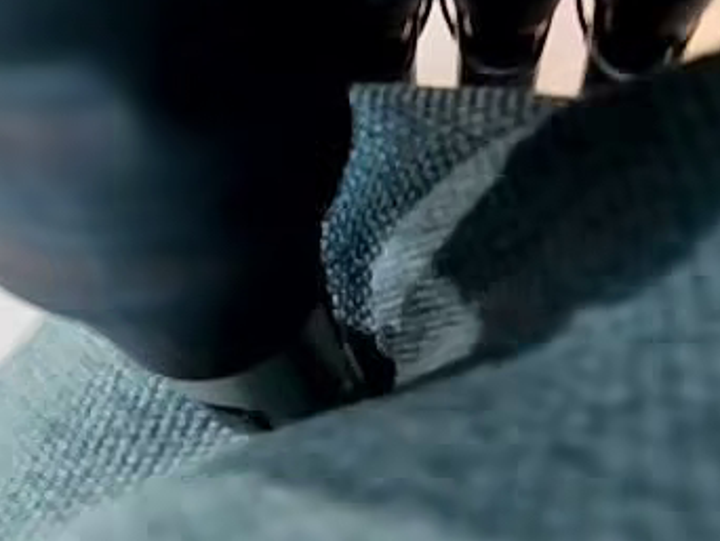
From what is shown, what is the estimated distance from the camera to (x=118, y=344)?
76mm

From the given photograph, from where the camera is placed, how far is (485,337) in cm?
7.7

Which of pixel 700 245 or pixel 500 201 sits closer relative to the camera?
pixel 700 245

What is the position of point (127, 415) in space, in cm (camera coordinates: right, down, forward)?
(-3.5, 2.2, 9.6)

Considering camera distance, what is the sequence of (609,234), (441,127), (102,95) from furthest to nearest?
(441,127) → (609,234) → (102,95)

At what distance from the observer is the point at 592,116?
8.6 centimetres

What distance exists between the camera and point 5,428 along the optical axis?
0.106m

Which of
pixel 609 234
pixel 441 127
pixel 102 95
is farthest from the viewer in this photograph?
pixel 441 127

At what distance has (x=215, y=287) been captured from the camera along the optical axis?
0.069 meters

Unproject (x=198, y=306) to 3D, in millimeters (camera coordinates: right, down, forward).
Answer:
(-17, 4, 71)

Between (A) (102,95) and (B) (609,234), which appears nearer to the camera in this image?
(A) (102,95)

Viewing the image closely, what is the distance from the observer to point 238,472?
6.8 centimetres

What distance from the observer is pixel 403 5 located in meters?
0.093

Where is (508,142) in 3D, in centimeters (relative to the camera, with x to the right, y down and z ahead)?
(2.0, -1.7, 9.1)

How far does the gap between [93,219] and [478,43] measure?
0.091 metres

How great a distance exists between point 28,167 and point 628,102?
0.067 meters

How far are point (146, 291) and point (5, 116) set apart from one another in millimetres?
21

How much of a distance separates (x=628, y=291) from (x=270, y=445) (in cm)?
4.2

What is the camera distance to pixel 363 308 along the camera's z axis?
91 millimetres

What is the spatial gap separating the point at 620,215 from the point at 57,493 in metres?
0.085

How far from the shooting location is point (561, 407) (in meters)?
0.062

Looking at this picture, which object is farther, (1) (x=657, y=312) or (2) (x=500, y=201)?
(2) (x=500, y=201)

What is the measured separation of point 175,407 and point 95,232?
0.127 feet
